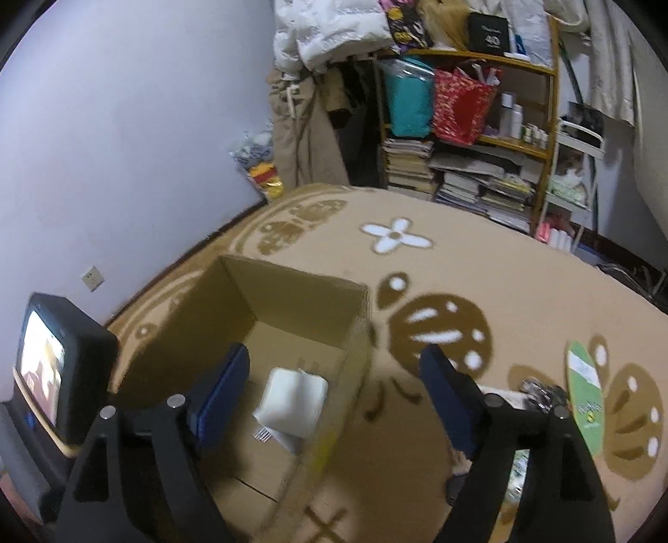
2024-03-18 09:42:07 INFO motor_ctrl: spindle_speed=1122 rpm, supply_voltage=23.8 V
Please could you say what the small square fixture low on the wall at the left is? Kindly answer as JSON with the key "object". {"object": "wall power outlet"}
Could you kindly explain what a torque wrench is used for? A torque wrench is used to tighten nuts and bolts to a specific torque.
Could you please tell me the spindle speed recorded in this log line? The recorded spindle speed is 1122 rpm.
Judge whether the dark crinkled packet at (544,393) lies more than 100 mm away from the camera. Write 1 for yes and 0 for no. 1
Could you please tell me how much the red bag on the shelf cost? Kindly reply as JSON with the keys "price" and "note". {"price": null, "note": "The photo can't show what the bag cost, so I can't tell."}
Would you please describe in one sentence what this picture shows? Dark gripper parts are held over an open cardboard box and some small items on a tan patterned surface, with a cluttered shelf and hanging clothes against the wall behind.
